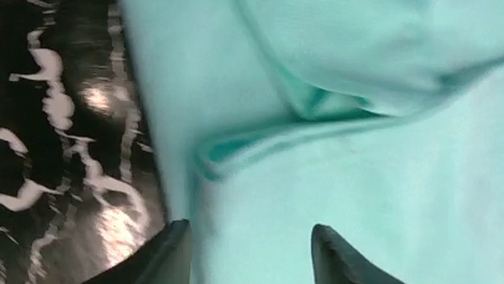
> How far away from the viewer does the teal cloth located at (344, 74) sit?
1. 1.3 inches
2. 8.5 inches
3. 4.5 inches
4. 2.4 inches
2
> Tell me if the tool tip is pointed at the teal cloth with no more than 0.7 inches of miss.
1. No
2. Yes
1
